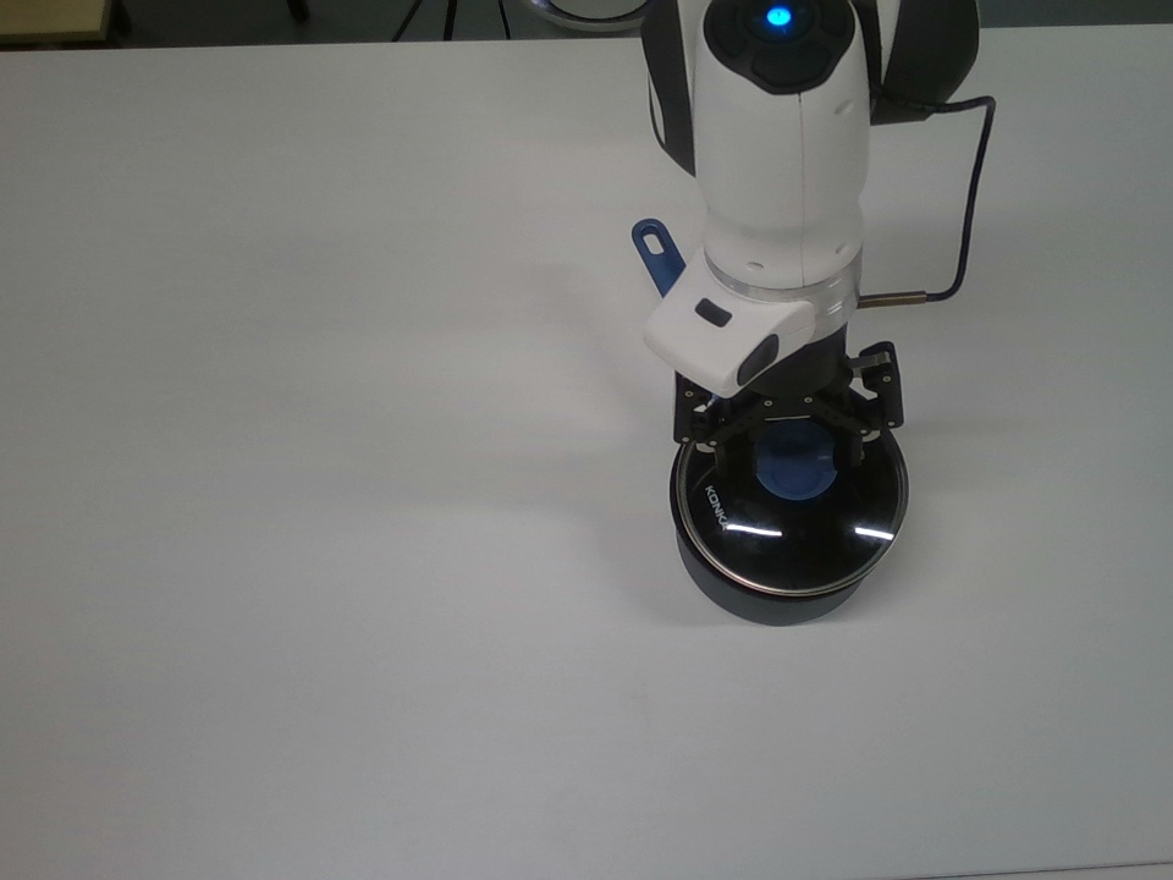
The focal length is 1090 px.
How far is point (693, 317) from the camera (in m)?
0.583
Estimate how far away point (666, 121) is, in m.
0.564
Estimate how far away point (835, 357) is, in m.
0.639
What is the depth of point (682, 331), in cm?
58.1
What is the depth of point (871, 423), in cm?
72.1
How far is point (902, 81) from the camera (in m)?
0.575
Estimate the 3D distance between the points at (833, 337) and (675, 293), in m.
0.097
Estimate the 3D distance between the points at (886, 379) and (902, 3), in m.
0.221
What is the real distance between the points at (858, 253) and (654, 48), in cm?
15.1
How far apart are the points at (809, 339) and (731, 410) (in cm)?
12.7
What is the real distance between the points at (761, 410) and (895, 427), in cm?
9.5
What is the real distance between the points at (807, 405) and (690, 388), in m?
0.074
